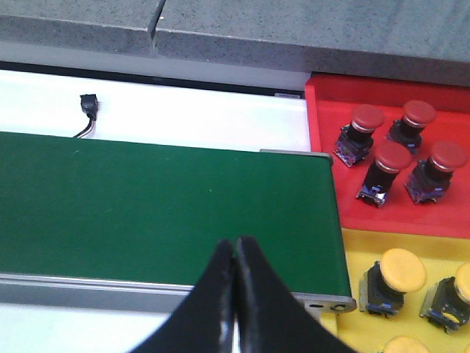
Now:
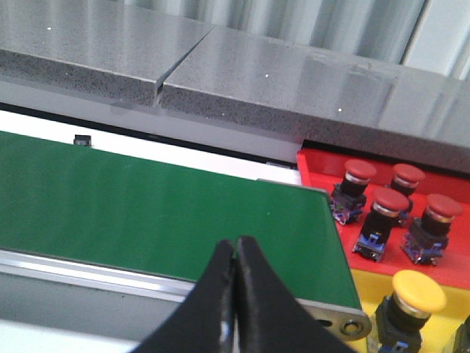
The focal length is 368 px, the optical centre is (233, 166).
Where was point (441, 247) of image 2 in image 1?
[442, 190]
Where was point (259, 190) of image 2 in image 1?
[262, 164]
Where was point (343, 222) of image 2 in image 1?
[350, 164]
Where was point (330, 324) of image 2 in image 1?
[322, 306]
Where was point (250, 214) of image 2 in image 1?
[253, 198]
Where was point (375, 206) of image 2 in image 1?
[378, 163]
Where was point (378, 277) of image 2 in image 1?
[374, 233]
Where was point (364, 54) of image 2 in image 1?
out of view
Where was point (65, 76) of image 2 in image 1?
[54, 33]
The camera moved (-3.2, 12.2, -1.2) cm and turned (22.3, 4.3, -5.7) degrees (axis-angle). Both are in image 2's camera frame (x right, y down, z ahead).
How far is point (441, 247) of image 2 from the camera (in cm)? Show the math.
Same point in image 1: (442, 190)
Lens distortion: small
Without the rotation = (442, 190) rotated by (-22.3, -4.3, 5.7) degrees = (418, 363)
Disparity in y = 363 - 247 = 116 px
Pixels from centre = 363 - 166 = 197 px
Depth = (focal length · move down - pixels from centre · move ahead) / disparity = (368 · 12.2 - 197 · (-1.2)) / 116 = (4489.6 - (-236.4)) / 116 = 4726 / 116 = 40.7 cm
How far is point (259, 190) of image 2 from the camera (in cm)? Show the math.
Same point in image 1: (262, 164)
Lens distortion: small
Without the rotation = (262, 164) rotated by (-22.3, -4.3, 5.7) degrees = (228, 316)
Disparity in y = 316 - 190 = 126 px
Pixels from centre = 316 - 166 = 150 px
Depth = (focal length · move down - pixels from centre · move ahead) / disparity = (368 · 12.2 - 150 · (-1.2)) / 126 = (4489.6 - (-180)) / 126 = 4669.6 / 126 = 37.1 cm
